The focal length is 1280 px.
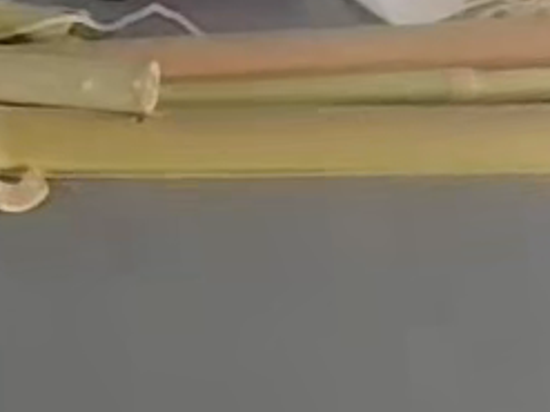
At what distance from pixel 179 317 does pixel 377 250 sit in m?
0.08

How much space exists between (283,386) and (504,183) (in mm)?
138

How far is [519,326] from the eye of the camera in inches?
17.15

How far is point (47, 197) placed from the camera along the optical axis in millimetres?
479

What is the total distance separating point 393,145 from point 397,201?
33mm

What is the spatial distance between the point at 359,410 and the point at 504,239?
3.96 inches

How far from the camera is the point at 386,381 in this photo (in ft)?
1.35

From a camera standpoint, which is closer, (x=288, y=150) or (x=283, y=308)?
(x=283, y=308)

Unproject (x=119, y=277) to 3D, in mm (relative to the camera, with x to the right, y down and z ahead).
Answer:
(-55, 25, 451)

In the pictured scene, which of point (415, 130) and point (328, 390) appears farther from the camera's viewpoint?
point (415, 130)

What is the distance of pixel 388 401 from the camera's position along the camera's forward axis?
0.41 metres

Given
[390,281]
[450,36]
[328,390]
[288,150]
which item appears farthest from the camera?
[450,36]

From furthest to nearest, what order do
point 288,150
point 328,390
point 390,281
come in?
point 288,150, point 390,281, point 328,390

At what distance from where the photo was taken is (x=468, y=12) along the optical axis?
59.9 cm

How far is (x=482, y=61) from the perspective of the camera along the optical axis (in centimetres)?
54.7

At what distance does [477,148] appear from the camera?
0.51 meters

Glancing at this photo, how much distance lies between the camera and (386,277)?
0.45 meters

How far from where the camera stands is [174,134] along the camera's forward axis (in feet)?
1.63

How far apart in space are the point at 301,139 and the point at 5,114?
114mm

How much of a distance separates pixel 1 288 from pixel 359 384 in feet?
0.43

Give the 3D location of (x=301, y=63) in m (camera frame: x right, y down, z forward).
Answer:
(0.011, -0.060, 0.537)

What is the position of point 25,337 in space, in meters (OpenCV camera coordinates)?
(-0.083, 0.044, 0.429)

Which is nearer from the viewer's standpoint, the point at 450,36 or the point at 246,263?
the point at 246,263
